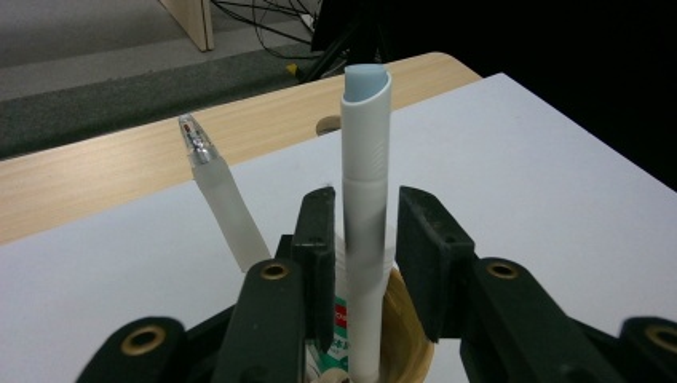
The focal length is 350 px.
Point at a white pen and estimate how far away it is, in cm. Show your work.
Position in the image: (213, 176)
Edge pixels: (205, 197), (234, 183)
Span in the image = √((234 − 205)² + (197 − 183)²) = 32 px
Real span ≈ 1.0 cm
Depth = focal length × real span ÷ span in the image = 350 × 1.0 ÷ 32 = 10.9 cm
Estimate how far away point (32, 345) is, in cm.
18.0
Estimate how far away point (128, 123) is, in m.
1.220
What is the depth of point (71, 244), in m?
0.216
